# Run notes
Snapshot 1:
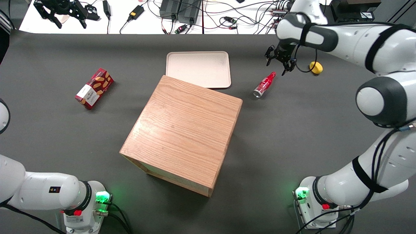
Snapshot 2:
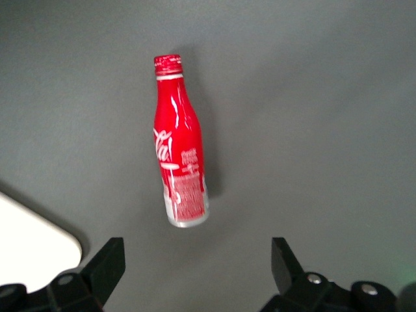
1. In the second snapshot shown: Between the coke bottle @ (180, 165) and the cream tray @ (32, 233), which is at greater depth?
The cream tray.
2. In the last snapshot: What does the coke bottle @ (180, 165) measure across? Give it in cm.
4.8 cm.
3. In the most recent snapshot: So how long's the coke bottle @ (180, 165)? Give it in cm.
17.9 cm.
